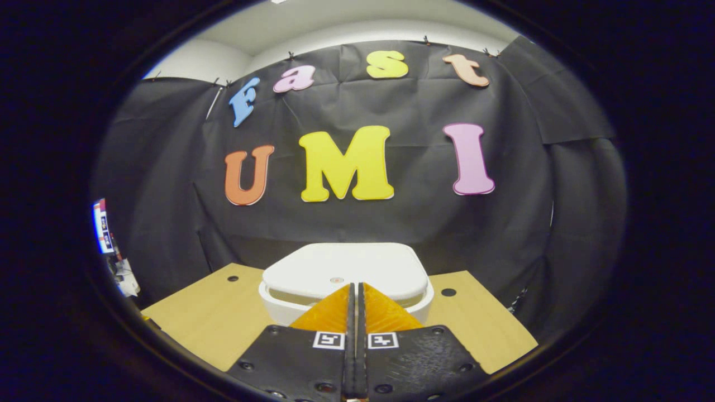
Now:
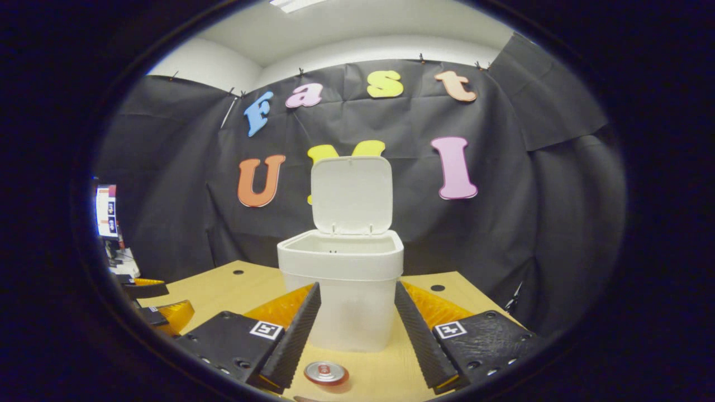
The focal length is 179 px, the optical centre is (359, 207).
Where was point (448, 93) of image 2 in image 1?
[458, 76]
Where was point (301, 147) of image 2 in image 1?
[292, 135]
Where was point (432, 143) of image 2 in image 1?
[445, 129]
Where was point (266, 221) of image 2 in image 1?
[257, 221]
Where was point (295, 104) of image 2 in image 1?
[284, 88]
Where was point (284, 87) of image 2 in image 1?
[271, 72]
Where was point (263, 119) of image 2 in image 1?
[250, 107]
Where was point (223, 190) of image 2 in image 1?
[210, 188]
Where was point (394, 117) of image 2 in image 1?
[399, 100]
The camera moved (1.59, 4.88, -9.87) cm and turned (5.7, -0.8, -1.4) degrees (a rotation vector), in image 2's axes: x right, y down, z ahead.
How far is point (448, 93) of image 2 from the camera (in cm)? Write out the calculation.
Same point in image 1: (458, 76)
Lens distortion: too large to triangulate
Estimated depth ≈ 63.0 cm
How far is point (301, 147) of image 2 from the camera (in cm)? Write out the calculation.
Same point in image 1: (292, 135)
Lens distortion: too large to triangulate
Estimated depth ≈ 77.6 cm
